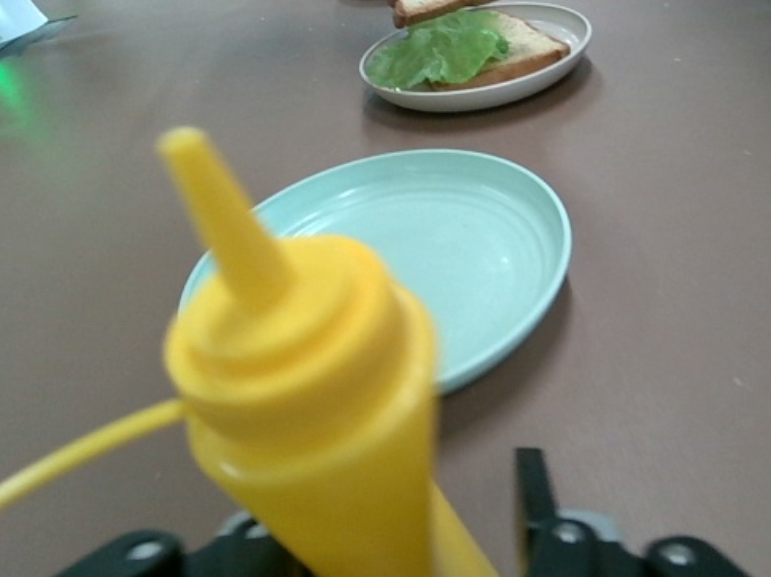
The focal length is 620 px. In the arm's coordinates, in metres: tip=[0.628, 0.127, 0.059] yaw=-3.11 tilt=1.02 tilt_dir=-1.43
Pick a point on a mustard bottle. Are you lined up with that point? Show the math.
Mustard bottle: at (318, 415)
Spot straight below the gripper: (448, 518)
Gap right in the image ~ 0.002 m
Gap up in the image ~ -0.037 m, after correcting for the viewing angle (in raw pixels, the point is above the landing spot)
Image right, in the arm's axes = (cos(yaw), sin(yaw)) = (cos(-3.11), sin(-3.11)) = (-1.000, -0.032)
Image up, in the arm's axes = (-sin(yaw), cos(yaw)) = (0.032, -1.000)
Move = gap right * image right + gap up * image up = 0.002 * (-1.000, -0.032) + (-0.037) * (0.032, -1.000) = (-0.003, 0.037) m
Goal = tip + move = (0.628, 0.127) + (-0.003, 0.037) = (0.625, 0.164) m
Distance to move = sqrt((-0.003)**2 + 0.037**2) = 0.037 m
Lined up (within 0.02 m)? 0.037 >= 0.02, so no
